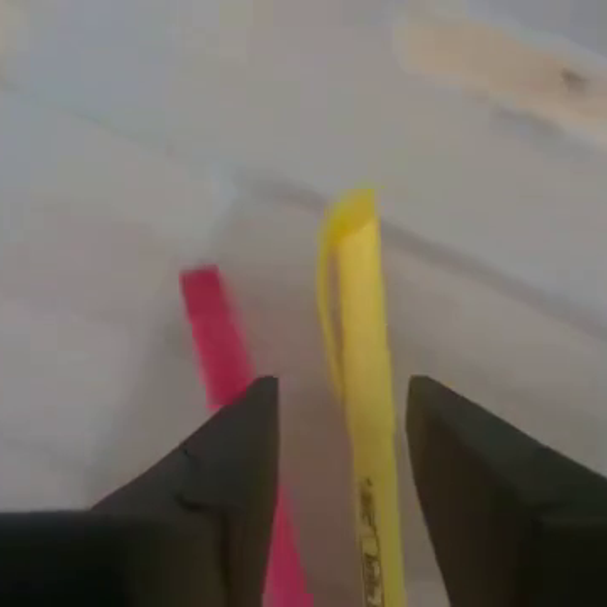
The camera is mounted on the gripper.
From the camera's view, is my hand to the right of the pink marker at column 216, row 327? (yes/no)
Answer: Yes
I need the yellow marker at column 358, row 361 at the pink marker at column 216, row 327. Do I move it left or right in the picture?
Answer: Left
